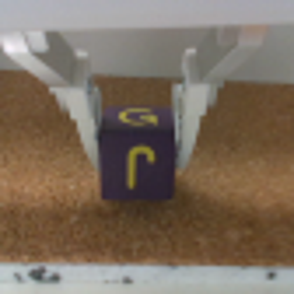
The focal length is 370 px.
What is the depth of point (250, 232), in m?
0.182
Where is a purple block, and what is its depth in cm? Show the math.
Location: (138, 148)
Endpoints: (103, 154), (173, 154)
Apparent span = 173 - 103 = 70 px
True span ≈ 3.5 cm
Depth = focal length * true span / apparent span = 370 * 3.5 / 70 = 18.5 cm
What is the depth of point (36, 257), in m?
0.161
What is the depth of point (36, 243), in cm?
16.7
